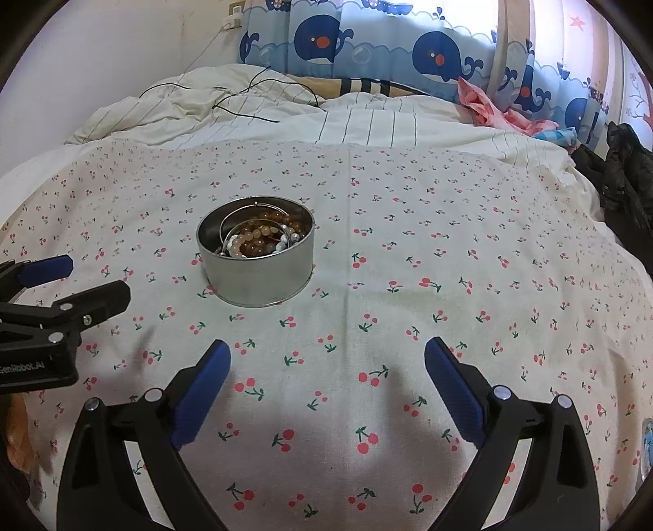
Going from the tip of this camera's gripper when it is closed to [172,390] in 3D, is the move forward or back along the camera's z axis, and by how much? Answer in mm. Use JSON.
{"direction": "back", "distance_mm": 64}

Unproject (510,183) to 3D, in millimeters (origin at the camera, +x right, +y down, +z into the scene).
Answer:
(350, -173, 362)

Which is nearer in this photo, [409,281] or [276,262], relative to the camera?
[276,262]

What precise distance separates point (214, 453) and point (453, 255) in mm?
248

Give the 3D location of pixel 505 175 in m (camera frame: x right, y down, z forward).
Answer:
(0.361, -0.201, 0.385)

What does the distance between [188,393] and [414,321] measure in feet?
0.498

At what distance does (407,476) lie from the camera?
97 mm

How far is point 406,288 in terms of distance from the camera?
0.191 m

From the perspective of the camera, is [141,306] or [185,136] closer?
[141,306]

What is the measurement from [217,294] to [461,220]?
0.272 m

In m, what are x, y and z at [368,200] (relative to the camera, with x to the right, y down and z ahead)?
(0.050, -0.090, 0.297)

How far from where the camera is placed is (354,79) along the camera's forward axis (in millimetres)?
751

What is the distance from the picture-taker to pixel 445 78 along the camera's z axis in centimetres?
70.0

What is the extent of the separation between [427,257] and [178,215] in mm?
288

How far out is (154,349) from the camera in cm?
15.0

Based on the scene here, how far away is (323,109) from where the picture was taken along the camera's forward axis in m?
0.699

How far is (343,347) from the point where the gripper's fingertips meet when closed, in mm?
35

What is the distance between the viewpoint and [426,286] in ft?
0.625

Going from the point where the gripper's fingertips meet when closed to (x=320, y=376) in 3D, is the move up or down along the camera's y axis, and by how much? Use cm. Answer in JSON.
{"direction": "down", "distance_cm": 2.7}

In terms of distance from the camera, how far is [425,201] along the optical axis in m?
0.304

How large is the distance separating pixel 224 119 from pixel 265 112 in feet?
0.442

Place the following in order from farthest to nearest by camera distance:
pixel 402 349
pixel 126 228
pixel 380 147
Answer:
1. pixel 380 147
2. pixel 126 228
3. pixel 402 349

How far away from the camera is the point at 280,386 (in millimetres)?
143

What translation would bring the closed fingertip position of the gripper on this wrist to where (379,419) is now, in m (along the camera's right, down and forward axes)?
(0.029, 0.048, -0.003)

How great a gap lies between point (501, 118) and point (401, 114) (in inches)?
16.33

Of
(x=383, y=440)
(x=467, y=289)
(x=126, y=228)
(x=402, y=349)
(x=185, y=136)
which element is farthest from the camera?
(x=185, y=136)

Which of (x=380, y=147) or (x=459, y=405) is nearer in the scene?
(x=459, y=405)
